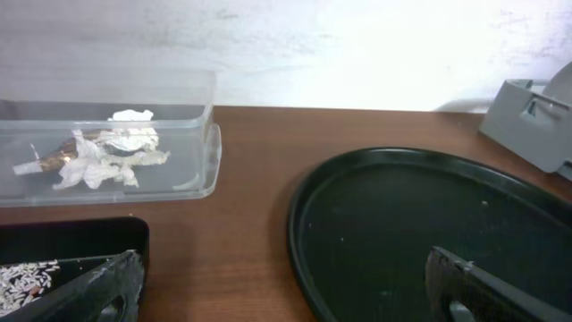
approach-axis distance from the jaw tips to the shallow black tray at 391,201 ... 0.25 metres
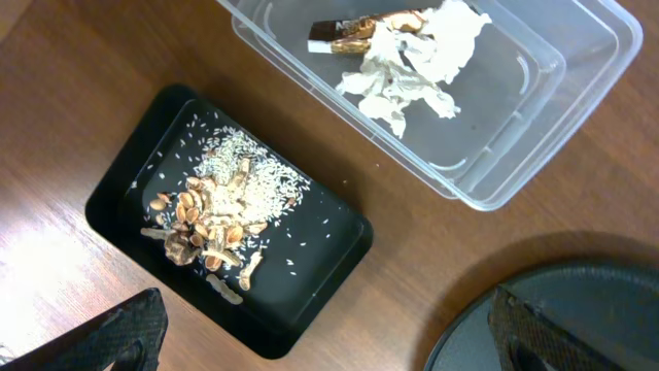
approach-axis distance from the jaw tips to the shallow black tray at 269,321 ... 0.21 metres
